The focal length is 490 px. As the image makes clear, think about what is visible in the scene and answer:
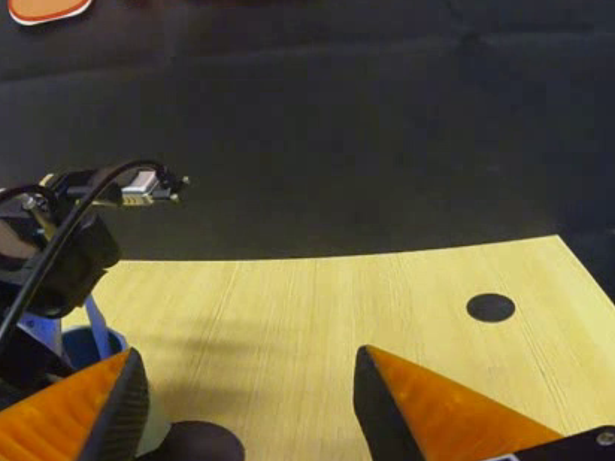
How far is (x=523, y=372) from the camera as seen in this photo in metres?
0.383

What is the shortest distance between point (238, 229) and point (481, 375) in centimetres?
34.1

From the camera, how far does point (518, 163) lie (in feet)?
1.639

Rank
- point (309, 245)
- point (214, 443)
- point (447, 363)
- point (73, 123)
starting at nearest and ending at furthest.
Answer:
1. point (214, 443)
2. point (447, 363)
3. point (73, 123)
4. point (309, 245)

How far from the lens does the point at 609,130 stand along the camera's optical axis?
0.460m

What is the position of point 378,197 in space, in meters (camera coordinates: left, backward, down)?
(-0.080, -0.540, -0.040)

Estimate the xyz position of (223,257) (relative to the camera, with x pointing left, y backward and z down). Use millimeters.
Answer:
(107, -616, 41)

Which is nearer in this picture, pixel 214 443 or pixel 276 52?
pixel 214 443

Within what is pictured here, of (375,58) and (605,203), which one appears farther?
(605,203)

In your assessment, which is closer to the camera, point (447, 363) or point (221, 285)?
point (447, 363)

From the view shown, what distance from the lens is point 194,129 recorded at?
498 millimetres

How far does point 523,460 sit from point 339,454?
0.291 metres

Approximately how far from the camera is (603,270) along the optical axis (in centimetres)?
57.7

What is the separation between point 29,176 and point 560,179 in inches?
26.24

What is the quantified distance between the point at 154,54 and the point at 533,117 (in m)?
0.407

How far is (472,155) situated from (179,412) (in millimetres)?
408

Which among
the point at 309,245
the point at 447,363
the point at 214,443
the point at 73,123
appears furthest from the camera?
the point at 309,245

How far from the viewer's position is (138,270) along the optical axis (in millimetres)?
611

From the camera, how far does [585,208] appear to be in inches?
20.76

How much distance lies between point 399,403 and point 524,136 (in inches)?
17.51

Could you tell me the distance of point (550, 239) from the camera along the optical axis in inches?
22.04

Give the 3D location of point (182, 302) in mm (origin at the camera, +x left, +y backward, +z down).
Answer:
(141, -543, 97)

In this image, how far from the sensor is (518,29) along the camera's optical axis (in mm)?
404
